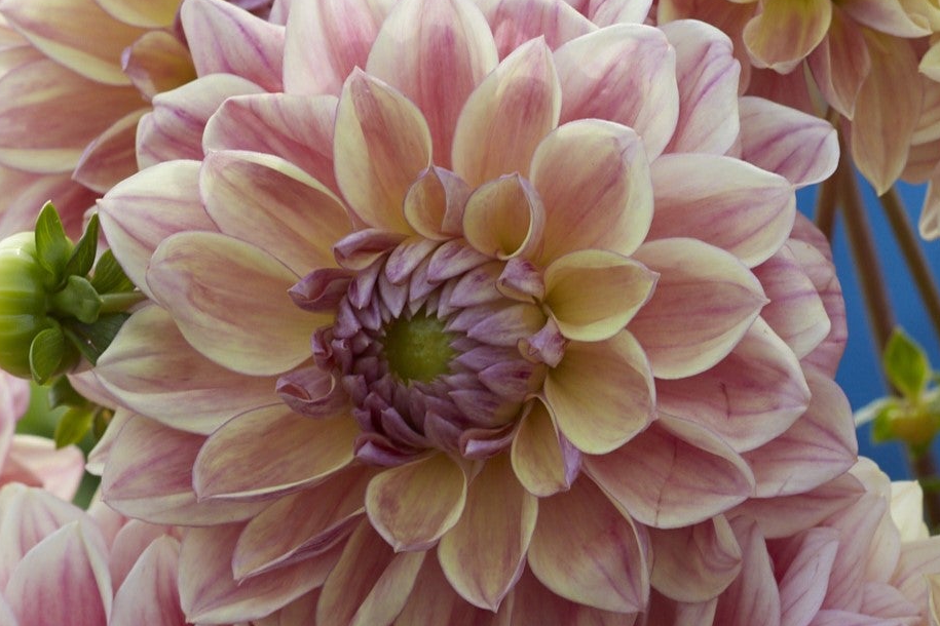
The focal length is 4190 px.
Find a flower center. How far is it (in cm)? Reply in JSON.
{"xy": [421, 349], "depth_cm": 60.6}
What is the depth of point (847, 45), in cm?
64.8
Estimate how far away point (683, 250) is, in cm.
60.6
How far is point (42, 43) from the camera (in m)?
0.656
